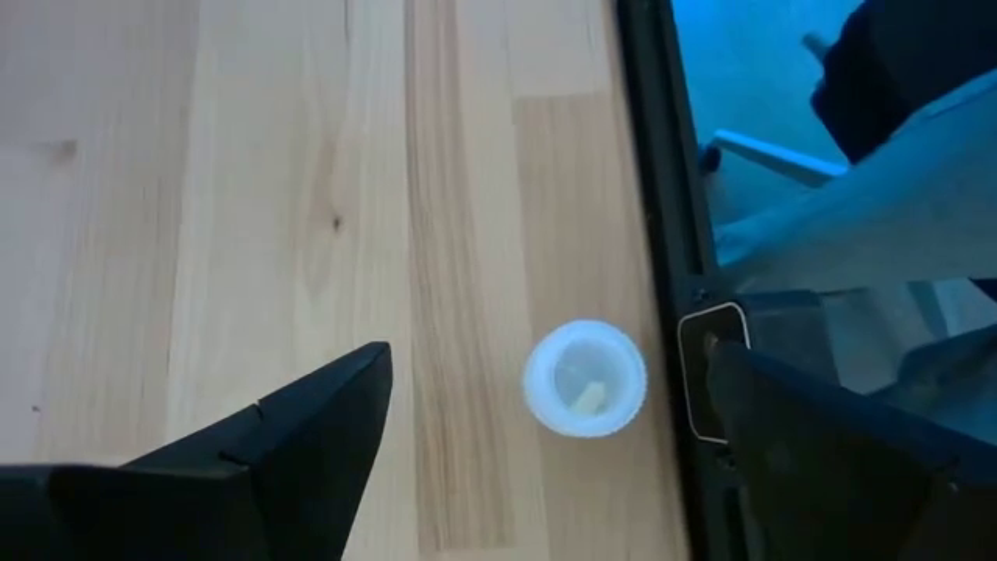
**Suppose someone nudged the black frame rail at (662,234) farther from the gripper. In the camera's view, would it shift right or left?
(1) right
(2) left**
1

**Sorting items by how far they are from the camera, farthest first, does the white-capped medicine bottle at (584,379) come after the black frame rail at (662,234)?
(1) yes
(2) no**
1

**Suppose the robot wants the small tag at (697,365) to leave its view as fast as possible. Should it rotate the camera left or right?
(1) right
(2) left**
2

